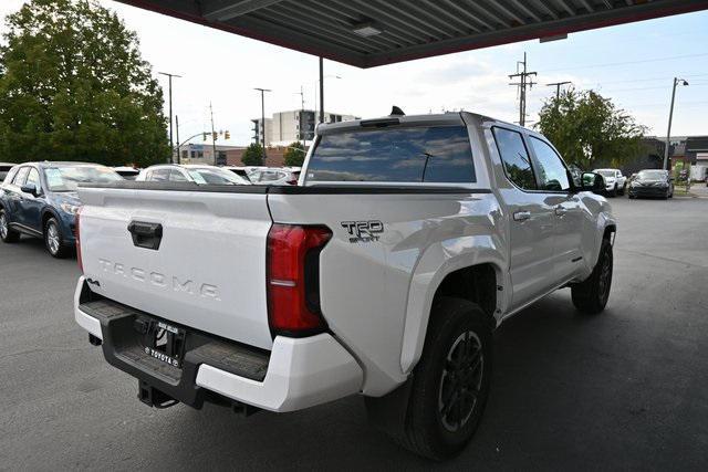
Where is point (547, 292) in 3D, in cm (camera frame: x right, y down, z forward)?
(166, 49, 442)

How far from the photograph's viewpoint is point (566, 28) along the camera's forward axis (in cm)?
726

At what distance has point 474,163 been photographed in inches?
139

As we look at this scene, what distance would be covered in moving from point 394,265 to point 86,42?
27830mm

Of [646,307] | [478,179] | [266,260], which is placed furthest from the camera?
[646,307]

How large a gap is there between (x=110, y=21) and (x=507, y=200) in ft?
91.7

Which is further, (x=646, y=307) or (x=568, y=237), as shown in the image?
(x=646, y=307)

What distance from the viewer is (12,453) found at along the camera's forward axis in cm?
290

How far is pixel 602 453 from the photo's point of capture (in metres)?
2.94

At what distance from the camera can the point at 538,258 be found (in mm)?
3980

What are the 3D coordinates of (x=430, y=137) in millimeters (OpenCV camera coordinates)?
(558, -715, 3729)

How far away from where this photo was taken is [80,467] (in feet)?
9.09

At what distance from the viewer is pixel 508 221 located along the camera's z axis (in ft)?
11.4

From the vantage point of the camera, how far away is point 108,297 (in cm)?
300

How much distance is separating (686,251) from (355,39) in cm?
783

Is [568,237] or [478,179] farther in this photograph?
[568,237]

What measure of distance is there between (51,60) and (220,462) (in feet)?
85.7

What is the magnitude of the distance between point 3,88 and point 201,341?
26127mm

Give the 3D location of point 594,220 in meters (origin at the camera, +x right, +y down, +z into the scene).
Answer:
(2.47, -0.16, 5.27)

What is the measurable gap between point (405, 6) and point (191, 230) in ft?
18.6

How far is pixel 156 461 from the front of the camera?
2.83 metres

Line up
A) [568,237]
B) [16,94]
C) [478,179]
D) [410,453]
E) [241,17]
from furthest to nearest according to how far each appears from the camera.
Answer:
[16,94]
[241,17]
[568,237]
[478,179]
[410,453]
